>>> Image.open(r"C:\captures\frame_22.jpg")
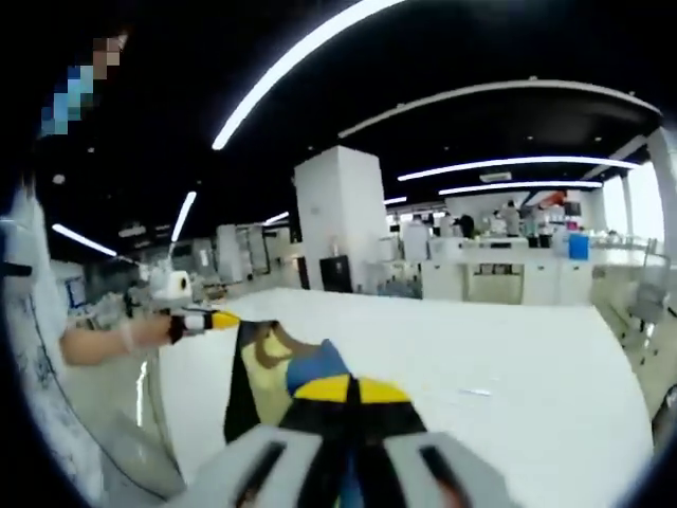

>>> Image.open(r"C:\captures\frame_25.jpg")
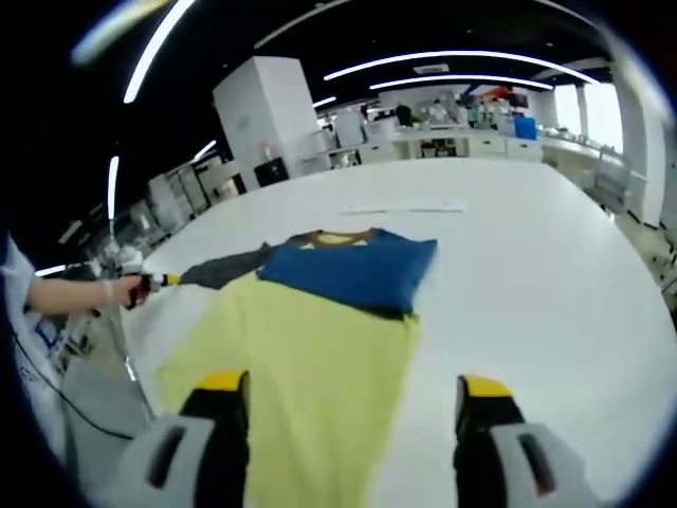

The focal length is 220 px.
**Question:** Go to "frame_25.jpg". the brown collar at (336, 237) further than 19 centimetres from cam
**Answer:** Yes

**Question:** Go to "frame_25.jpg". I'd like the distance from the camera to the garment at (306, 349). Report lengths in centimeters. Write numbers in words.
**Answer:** Twenty-four centimetres

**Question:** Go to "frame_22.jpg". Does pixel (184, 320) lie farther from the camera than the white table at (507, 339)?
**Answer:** No

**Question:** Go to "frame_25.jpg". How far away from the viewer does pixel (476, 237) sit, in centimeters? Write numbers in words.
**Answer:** Thirty-three centimetres

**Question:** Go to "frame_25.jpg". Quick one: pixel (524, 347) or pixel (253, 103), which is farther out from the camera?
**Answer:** Pixel (253, 103)

